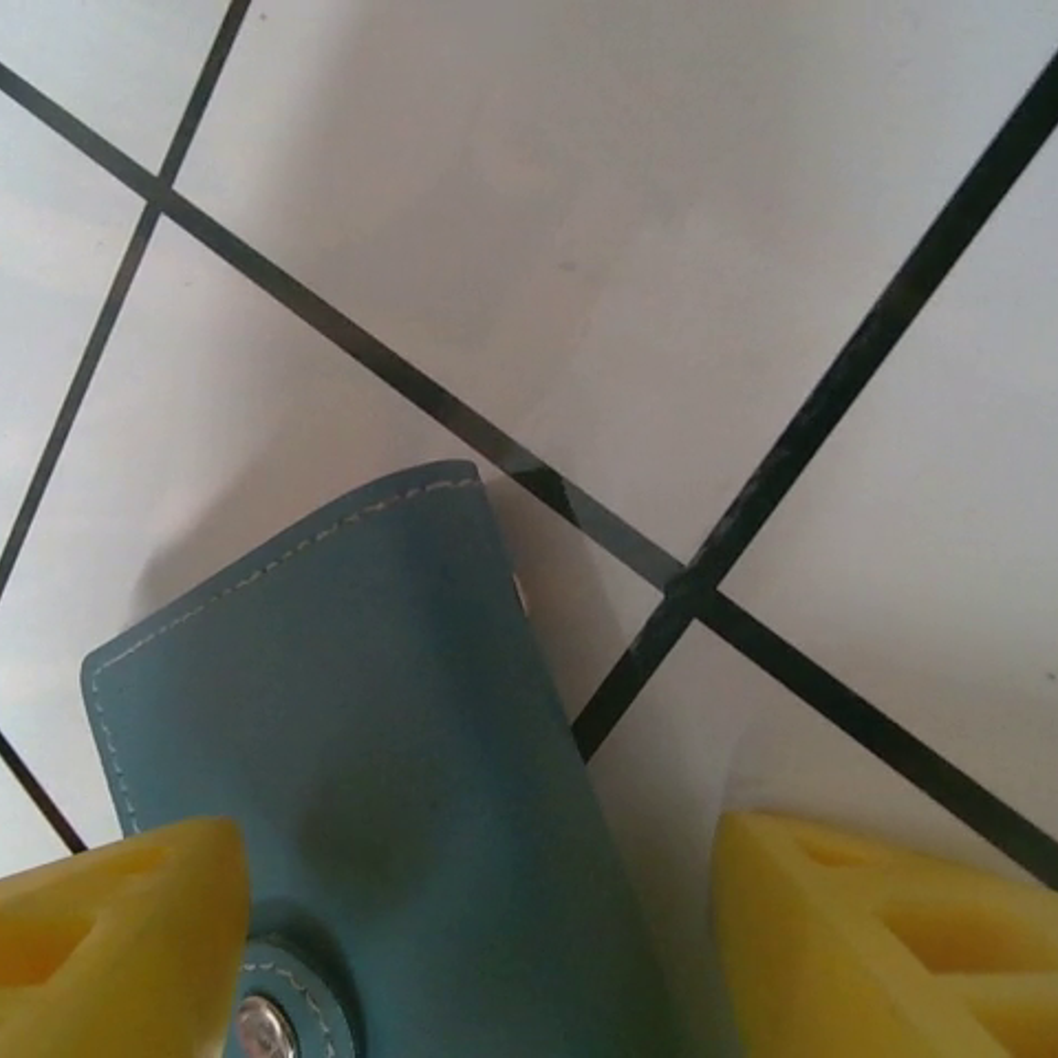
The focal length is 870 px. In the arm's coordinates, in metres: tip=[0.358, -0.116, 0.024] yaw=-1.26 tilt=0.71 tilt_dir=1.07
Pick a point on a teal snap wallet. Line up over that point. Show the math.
Teal snap wallet: at (375, 706)
Going straight down, the gripper lands at: (479, 859)
Gap right in the picture ~ -0.010 m
Gap up in the picture ~ 0.017 m
Picture right, in the arm's axes = (cos(yaw), sin(yaw)) = (cos(-1.26), sin(-1.26)) = (0.306, -0.952)
Picture up, in the arm's axes = (-sin(yaw), cos(yaw)) = (0.952, 0.306)
Move = gap right * picture right + gap up * picture up = -0.010 * (0.306, -0.952) + 0.017 * (0.952, 0.306) = (0.013, 0.015) m
Goal = tip + move = (0.358, -0.116) + (0.013, 0.015) = (0.371, -0.101) m
Length of the move = sqrt(0.013**2 + 0.015**2) = 0.01985 m
Lined up to begin with (within 0.02 m)? 0.01985 < 0.02, so yes
